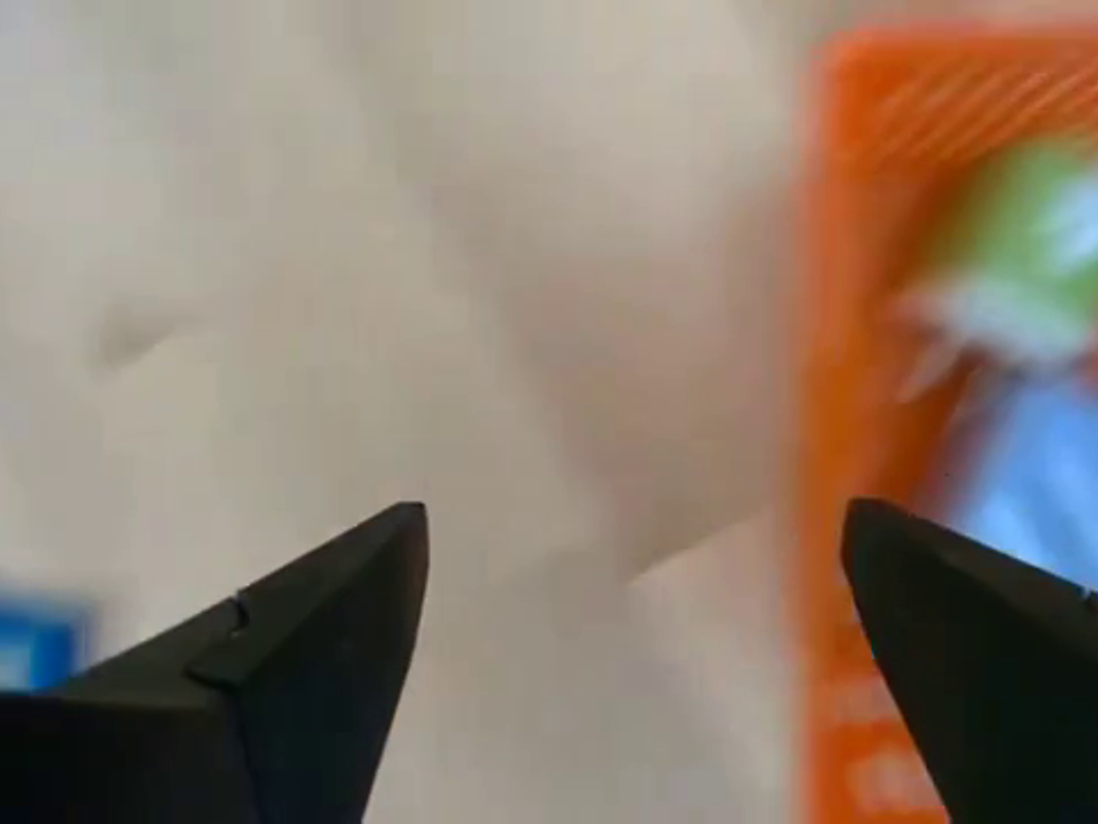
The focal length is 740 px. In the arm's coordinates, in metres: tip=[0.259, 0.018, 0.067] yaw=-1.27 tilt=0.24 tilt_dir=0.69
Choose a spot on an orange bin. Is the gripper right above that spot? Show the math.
Orange bin: at (1037, 458)
Going straight down, the gripper lands at: (648, 437)
Gap right in the picture ~ 0.081 m
Gap up in the picture ~ 0.002 m
Picture right, in the arm's axes = (cos(yaw), sin(yaw)) = (cos(-1.27), sin(-1.27)) = (0.296, -0.955)
Picture up, in the arm's axes = (-sin(yaw), cos(yaw)) = (0.955, 0.296)
Move = gap right * picture right + gap up * picture up = 0.081 * (0.296, -0.955) + 0.002 * (0.955, 0.296) = (0.026, -0.077) m
New position = tip + move = (0.259, 0.018) + (0.026, -0.077) = (0.285, -0.059) m
Length of the move = sqrt(0.026**2 + (-0.077)**2) = 0.081 m
Lined up (within 0.02 m)? 0.081 >= 0.02, so no
